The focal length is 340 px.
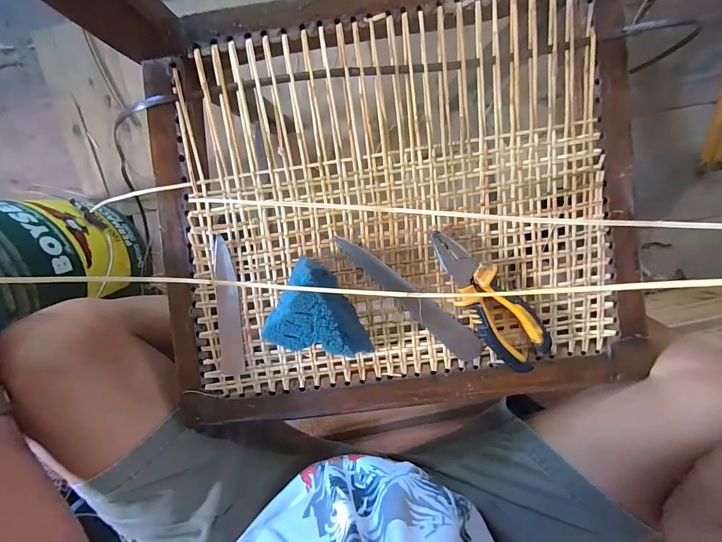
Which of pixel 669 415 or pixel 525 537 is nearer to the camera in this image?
pixel 669 415

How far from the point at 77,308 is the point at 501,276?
430 millimetres

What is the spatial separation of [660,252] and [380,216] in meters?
0.778

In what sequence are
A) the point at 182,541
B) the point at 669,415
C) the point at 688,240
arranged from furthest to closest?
the point at 688,240, the point at 182,541, the point at 669,415

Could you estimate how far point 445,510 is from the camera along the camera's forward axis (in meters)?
0.316

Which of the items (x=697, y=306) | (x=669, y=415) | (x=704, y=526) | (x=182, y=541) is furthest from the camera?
(x=697, y=306)

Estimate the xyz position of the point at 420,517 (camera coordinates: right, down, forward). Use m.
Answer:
(0.052, 0.218, 0.301)

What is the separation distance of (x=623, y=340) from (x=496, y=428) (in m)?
0.181

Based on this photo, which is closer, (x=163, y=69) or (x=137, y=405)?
(x=163, y=69)

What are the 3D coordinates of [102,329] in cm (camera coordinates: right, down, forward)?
(-26.6, 6.0, 35.0)

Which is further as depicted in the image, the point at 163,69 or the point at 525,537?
the point at 525,537

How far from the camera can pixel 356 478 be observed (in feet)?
1.212

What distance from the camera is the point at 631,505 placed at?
12.93 inches

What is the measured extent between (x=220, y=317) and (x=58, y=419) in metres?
0.161

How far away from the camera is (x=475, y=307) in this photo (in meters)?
0.324

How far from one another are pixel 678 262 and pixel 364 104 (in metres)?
0.832

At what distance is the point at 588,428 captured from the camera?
37.1cm

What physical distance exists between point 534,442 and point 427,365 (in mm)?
162

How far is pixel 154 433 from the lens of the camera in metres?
0.356

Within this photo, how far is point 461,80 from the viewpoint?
0.309 meters

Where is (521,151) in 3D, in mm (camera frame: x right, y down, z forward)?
(151, -112, 319)

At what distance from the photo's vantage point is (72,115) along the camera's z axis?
0.715m

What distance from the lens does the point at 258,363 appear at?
351mm
